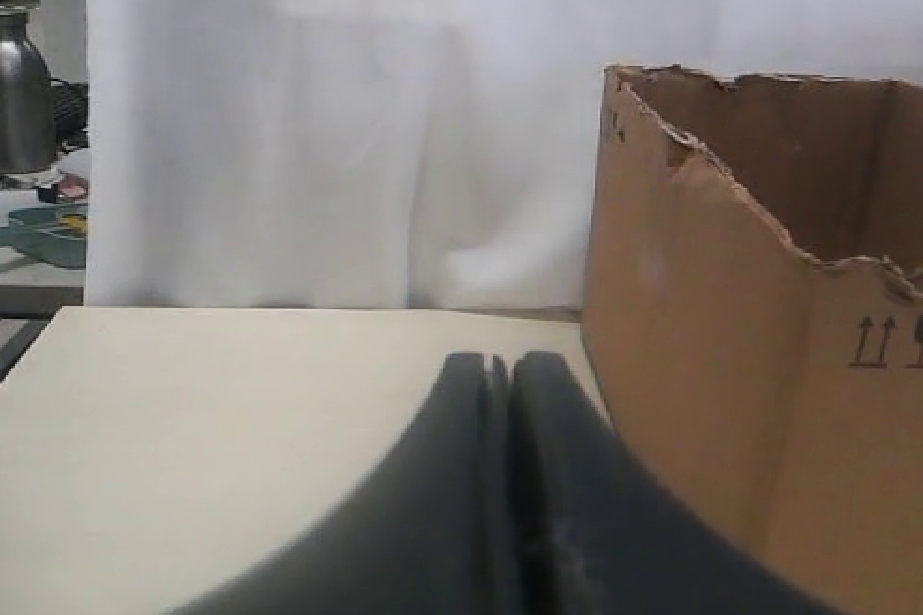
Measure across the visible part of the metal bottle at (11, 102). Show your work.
Actual span: about 16.7 cm
Endpoints: (4, 6), (17, 171)
Span in the image = sqrt((17 - 4)^2 + (171 - 6)^2) = 166 px
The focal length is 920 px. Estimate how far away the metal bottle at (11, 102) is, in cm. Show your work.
Depth = focal length * actual span / span in the image = 920 * 16.7 / 166 = 92.6 cm
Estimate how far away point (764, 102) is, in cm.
61.2
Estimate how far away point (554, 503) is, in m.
0.080
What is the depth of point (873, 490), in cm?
33.3
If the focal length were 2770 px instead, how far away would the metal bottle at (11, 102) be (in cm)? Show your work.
Depth = focal length * actual span / span in the image = 2770 * 16.7 / 166 = 278.7 cm
